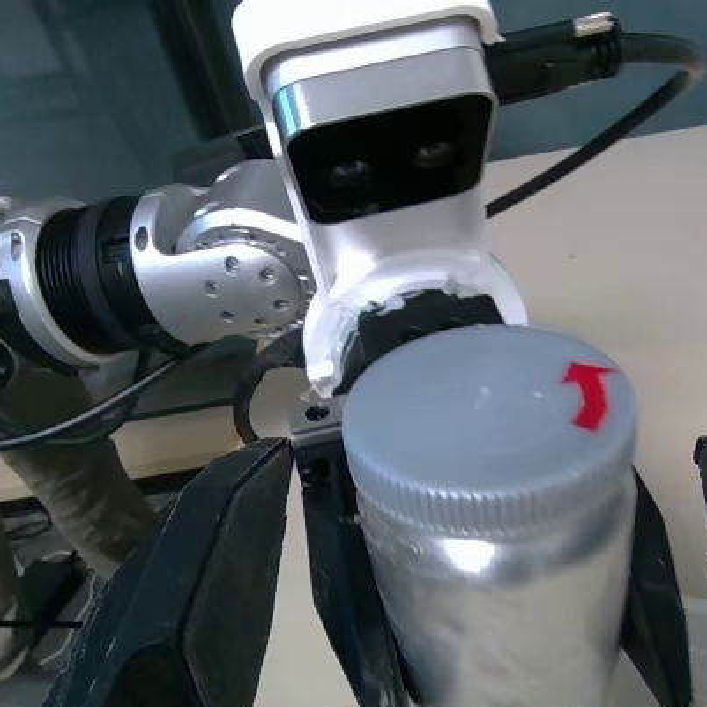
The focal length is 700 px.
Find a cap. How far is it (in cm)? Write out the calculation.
Pixel: (487, 431)
Edges: (342, 431), (635, 431)
Span in pixels = 635 - 342 = 293 px
Physical span ≈ 4.8 cm
Distance from the camera = focal length · physical span / span in pixels = 700 · 4.8 / 293 = 11.5 cm
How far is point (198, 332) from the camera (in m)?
0.248
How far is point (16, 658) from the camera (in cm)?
69.3
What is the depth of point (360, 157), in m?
0.152
